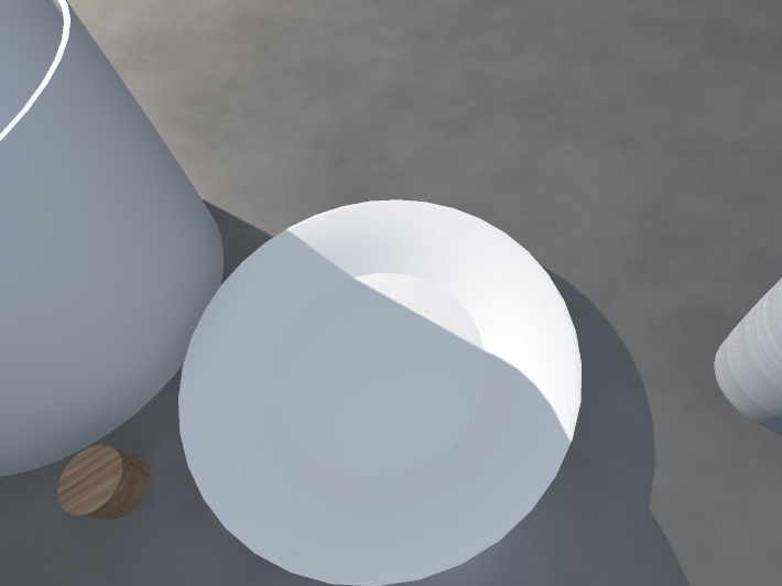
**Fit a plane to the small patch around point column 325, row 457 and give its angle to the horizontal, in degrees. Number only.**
0

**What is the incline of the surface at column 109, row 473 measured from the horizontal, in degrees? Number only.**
0

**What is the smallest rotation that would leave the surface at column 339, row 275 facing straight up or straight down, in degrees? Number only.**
20

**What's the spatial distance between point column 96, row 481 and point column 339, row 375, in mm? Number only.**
127

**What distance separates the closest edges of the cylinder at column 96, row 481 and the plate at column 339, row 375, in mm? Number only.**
29

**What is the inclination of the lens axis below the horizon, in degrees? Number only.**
58

